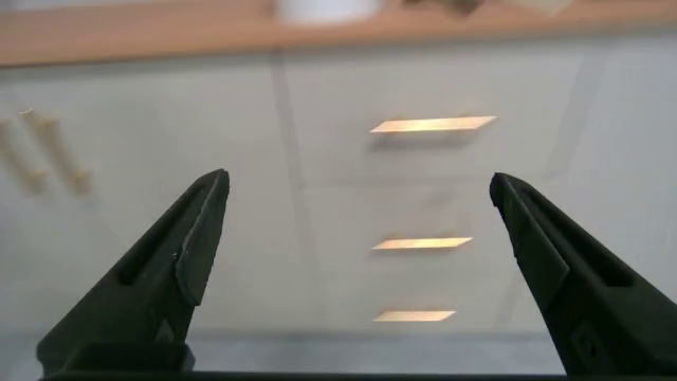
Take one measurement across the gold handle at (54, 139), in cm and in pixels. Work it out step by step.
Physical size ≈ 14.2 cm
Endpoints: (34, 111), (87, 187)
Size in the image = √((87 - 34)² + (187 - 111)²) = 93 px
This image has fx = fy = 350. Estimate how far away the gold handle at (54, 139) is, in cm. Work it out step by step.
Distance from the camera = focal length · physical size / size in the image = 350 · 14.2 / 93 = 53.4 cm
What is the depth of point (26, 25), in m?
0.51
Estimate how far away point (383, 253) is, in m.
0.66
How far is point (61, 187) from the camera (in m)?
0.60
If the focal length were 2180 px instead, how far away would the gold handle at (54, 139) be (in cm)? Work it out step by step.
Distance from the camera = focal length · physical size / size in the image = 2180 · 14.2 / 93 = 332.9 cm
